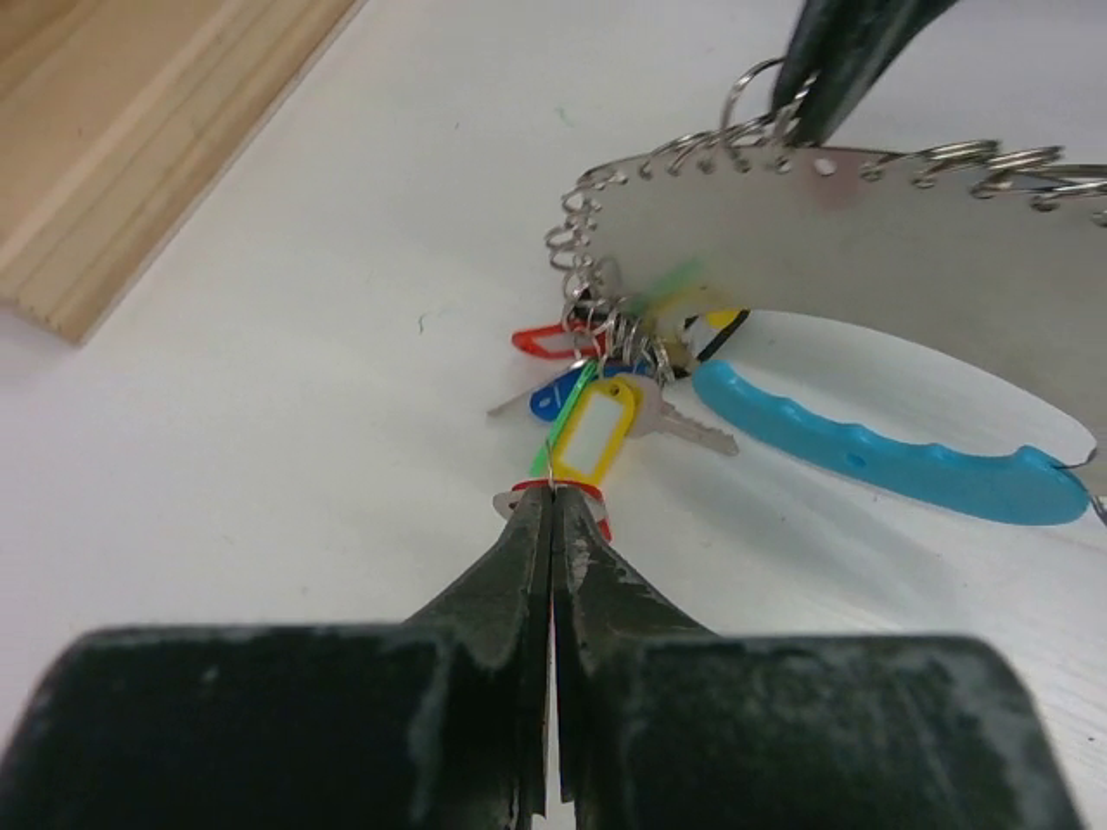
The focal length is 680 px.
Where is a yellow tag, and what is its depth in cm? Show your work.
Pixel: (590, 441)
Edges: (569, 419), (622, 445)
Span in the image = sqrt((622 - 569)^2 + (445 - 419)^2) = 59 px
True span ≈ 2.2 cm
Distance from the camera = focal length * true span / span in the image = 680 * 2.2 / 59 = 25.4 cm
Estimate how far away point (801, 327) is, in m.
0.27
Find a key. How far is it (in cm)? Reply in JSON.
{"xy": [659, 415], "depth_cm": 25.5}
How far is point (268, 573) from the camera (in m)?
0.27
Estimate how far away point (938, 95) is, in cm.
30.4
